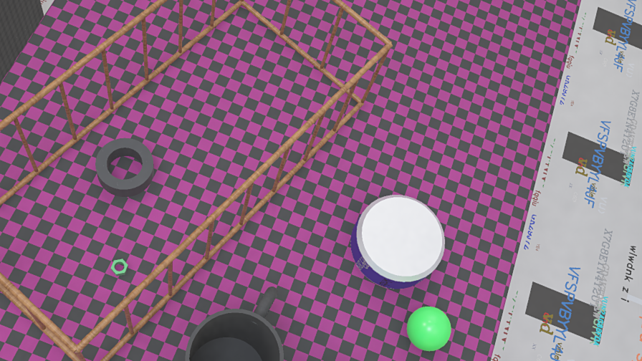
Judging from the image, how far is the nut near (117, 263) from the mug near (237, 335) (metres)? 0.126 m.
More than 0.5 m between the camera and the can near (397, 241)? Yes.
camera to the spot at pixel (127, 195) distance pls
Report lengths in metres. 0.700 m.
